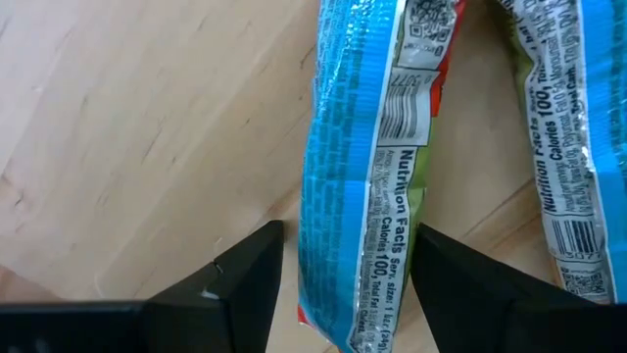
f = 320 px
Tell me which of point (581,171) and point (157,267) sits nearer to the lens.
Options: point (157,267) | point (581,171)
point (581,171)
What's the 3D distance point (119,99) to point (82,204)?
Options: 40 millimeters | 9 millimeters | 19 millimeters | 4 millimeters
40 millimeters
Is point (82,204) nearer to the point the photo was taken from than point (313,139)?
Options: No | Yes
No
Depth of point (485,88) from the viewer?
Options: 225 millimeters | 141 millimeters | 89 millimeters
89 millimeters
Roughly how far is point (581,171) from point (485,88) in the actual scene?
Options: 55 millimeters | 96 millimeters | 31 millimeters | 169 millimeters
31 millimeters
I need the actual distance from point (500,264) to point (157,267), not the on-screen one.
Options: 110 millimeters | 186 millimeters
110 millimeters
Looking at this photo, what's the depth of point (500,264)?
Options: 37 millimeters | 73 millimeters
73 millimeters
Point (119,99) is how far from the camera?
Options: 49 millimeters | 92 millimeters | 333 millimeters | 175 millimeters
92 millimeters
